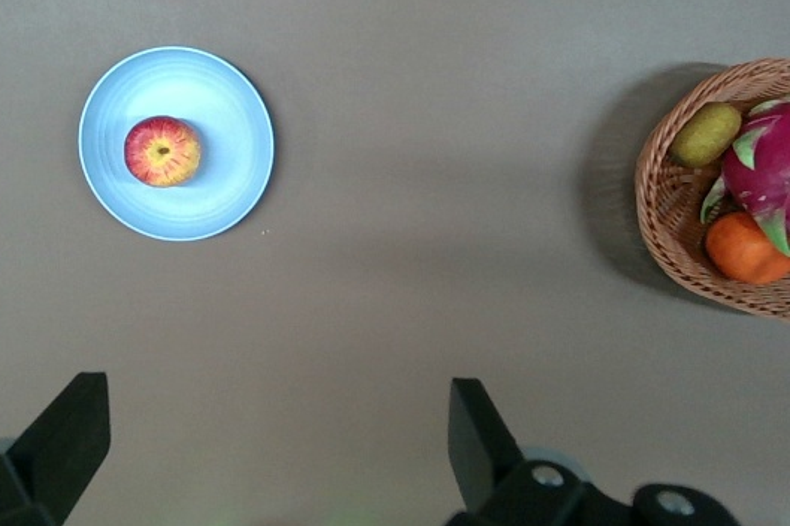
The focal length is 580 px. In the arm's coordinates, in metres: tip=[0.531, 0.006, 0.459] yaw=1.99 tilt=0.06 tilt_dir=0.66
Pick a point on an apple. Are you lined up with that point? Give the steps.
Apple: pixel (160, 148)
Where the gripper would land: (301, 186)
Error right in the image ≈ -0.133 m
Error up in the image ≈ 0.048 m
Image right, in the arm's axes = (cos(yaw), sin(yaw)) = (cos(1.99), sin(1.99)) = (-0.407, 0.913)
Image up, in the arm's axes = (-sin(yaw), cos(yaw)) = (-0.913, -0.407)
Move = error right × image right + error up × image up = -0.133 × (-0.407, 0.913) + 0.048 × (-0.913, -0.407) = (0.010, -0.141) m
New position = tip + move = (0.531, 0.006) + (0.010, -0.141) = (0.541, -0.135) m
Length of the move = √(0.010² + (-0.141)²) = 0.141 m
Lined up (within 0.02 m)? 0.141 ≥ 0.02, so no
